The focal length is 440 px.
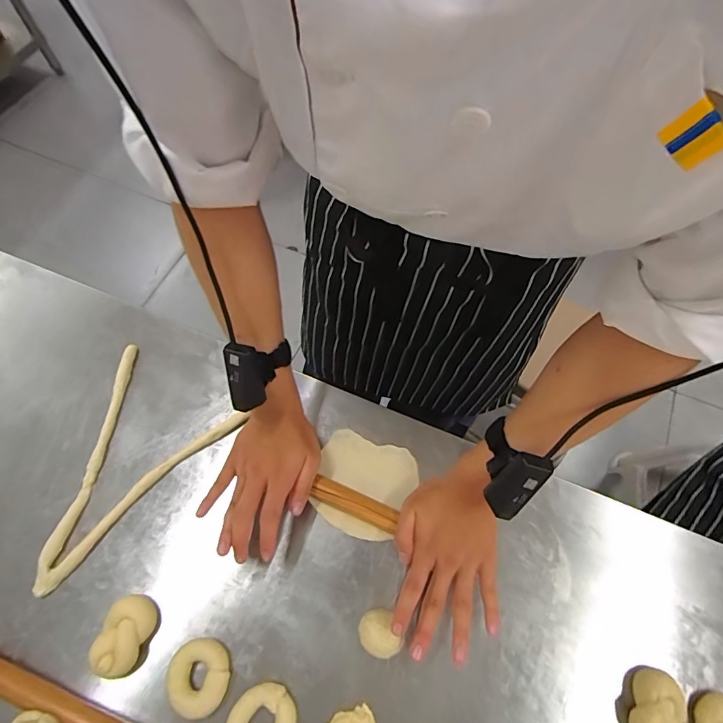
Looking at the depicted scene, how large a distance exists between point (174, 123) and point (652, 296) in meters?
0.36

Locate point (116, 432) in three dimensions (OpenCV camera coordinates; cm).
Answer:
(-32.5, 9.5, 59.0)

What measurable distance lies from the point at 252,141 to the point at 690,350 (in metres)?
0.36

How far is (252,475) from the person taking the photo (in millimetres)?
494

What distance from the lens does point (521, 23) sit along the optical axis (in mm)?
173

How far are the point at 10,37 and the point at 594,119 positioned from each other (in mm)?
2301

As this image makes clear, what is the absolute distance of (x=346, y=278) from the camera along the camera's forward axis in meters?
0.62

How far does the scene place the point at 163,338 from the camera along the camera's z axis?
2.139ft

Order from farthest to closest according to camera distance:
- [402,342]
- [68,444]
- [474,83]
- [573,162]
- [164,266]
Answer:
[164,266]
[402,342]
[68,444]
[573,162]
[474,83]

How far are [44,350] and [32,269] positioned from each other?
0.15 metres

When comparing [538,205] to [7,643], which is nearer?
[538,205]

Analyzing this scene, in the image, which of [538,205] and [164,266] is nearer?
[538,205]

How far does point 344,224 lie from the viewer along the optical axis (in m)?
0.55

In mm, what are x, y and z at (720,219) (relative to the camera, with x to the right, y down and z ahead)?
(192, -76, 239)

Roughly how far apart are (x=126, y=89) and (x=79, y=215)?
164.0 cm

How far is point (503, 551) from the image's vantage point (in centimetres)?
51.3

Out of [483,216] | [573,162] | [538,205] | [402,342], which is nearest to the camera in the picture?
[573,162]

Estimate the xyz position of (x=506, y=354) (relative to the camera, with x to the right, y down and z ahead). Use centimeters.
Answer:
(22.6, -1.1, 69.6)

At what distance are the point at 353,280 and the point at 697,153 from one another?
1.511 ft

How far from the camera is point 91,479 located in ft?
1.83

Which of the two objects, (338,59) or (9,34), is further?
(9,34)

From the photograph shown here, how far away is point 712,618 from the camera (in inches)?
18.68

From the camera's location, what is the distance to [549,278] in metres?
0.55
